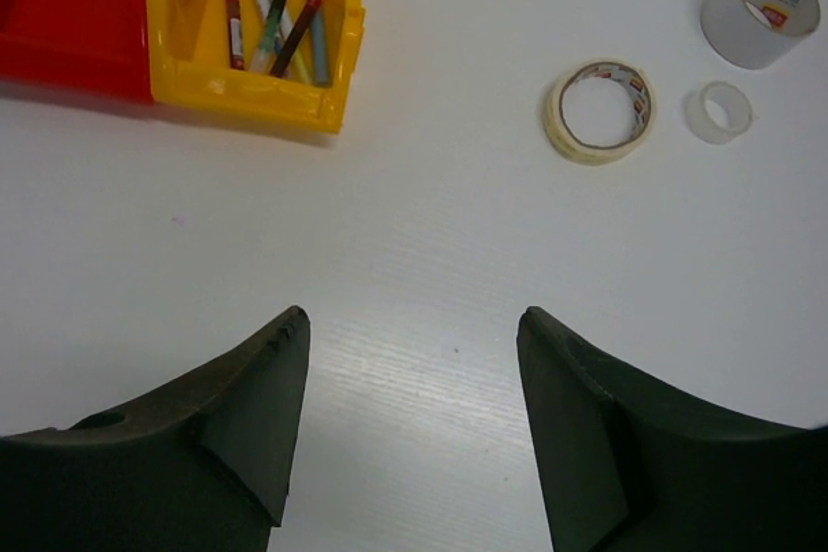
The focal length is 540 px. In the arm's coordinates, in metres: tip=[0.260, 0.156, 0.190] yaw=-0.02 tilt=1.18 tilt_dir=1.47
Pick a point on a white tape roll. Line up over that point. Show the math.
White tape roll: at (722, 94)
Where the gripper would land: (357, 376)
Gap right in the picture ~ 0.305 m
Gap up in the picture ~ 0.234 m
Picture right, in the arm's axes = (cos(yaw), sin(yaw)) = (cos(-0.02), sin(-0.02)) = (1.000, -0.020)
Picture up, in the arm's axes = (-sin(yaw), cos(yaw)) = (0.020, 1.000)
Move = gap right * picture right + gap up * picture up = 0.305 * (1.000, -0.020) + 0.234 * (0.020, 1.000) = (0.310, 0.228) m
Goal = tip + move = (0.260, 0.156) + (0.310, 0.228) = (0.570, 0.384) m
Length of the move = sqrt(0.310**2 + 0.228**2) = 0.385 m
Lined up before moving (within 0.02 m)? 0.385 >= 0.02, so no
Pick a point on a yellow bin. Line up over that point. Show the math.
Yellow bin: at (191, 76)
Where the gripper would land: (357, 376)
Gap right in the picture ~ -0.110 m
Gap up in the picture ~ 0.172 m
Picture right, in the arm's axes = (cos(yaw), sin(yaw)) = (cos(-0.02), sin(-0.02)) = (1.000, -0.020)
Picture up, in the arm's axes = (-sin(yaw), cos(yaw)) = (0.020, 1.000)
Move = gap right * picture right + gap up * picture up = -0.110 * (1.000, -0.020) + 0.172 * (0.020, 1.000) = (-0.107, 0.174) m
Goal = tip + move = (0.260, 0.156) + (-0.107, 0.174) = (0.153, 0.330) m
Length of the move = sqrt((-0.107)**2 + 0.174**2) = 0.204 m
Lined up before moving (within 0.02 m)? 0.204 >= 0.02, so no
